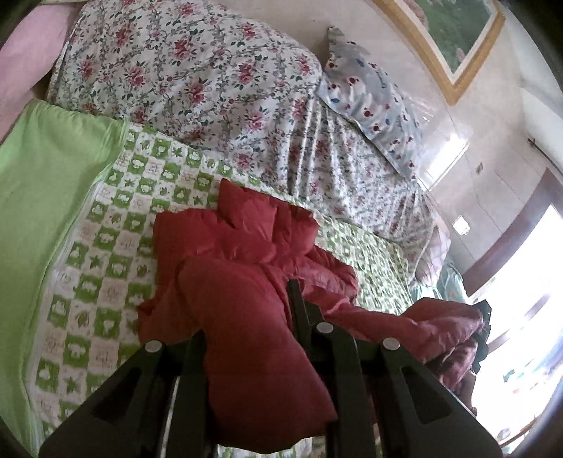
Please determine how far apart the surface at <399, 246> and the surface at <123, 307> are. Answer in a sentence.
Measured in 3D, the distance from the surface at <399, 246> to the surface at <123, 307> is 1076 mm.
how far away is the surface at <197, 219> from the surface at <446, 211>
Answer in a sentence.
From the surface at <446, 211> to the surface at <197, 219> it is 1793 mm.
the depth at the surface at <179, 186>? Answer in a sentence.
The distance between the camera and the surface at <179, 186> comes out to 447 mm.
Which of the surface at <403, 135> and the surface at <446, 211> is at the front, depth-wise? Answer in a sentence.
Between the surface at <446, 211> and the surface at <403, 135>, the nearer to the camera turns out to be the surface at <403, 135>.
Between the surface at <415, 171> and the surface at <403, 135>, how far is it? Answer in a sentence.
The Euclidean distance from the surface at <403, 135> to the surface at <415, 171> measures 179 mm.
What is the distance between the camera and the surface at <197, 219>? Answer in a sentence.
Seen from the camera, the surface at <197, 219> lies at a depth of 332 mm.
